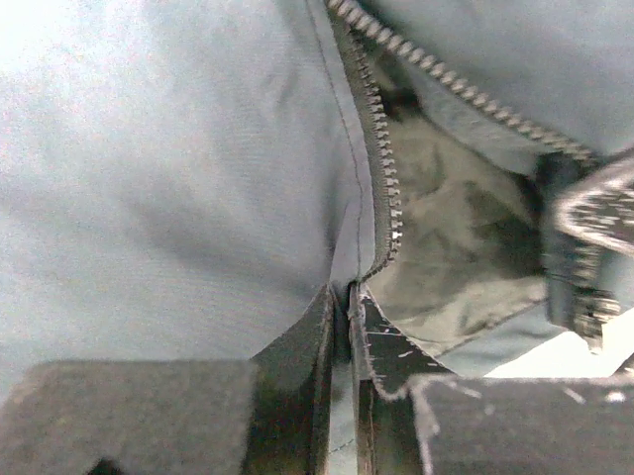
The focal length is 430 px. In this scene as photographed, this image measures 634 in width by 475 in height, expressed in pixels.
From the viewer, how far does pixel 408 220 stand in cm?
16.6

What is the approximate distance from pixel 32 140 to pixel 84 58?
0.032 meters

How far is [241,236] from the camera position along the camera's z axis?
6.09 inches

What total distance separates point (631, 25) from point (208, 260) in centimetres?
18.4

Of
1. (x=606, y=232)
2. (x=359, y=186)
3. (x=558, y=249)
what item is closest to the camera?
(x=606, y=232)

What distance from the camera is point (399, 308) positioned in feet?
0.553

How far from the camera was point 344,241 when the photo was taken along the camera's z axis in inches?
6.00

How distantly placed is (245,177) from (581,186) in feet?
0.346

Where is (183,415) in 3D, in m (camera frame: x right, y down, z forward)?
(-0.011, 0.014, 0.035)

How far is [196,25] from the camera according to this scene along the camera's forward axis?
0.469 feet

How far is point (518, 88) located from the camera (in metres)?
0.159

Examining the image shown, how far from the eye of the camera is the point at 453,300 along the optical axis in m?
0.170

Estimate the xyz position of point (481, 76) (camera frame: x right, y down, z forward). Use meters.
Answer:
(0.063, -0.061, 0.158)

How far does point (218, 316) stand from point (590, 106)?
0.542 ft

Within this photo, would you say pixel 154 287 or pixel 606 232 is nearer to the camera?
pixel 606 232

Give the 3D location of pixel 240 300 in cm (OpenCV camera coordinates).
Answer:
(-2.8, 2.3, 15.9)

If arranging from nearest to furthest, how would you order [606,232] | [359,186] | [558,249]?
[606,232] < [558,249] < [359,186]

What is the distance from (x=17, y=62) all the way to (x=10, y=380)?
107 millimetres

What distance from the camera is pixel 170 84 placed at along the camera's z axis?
146 millimetres

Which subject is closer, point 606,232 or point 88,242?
point 606,232

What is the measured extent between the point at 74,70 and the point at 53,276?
7.0cm

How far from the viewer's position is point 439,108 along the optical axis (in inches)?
5.87

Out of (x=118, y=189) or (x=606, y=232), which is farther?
(x=118, y=189)
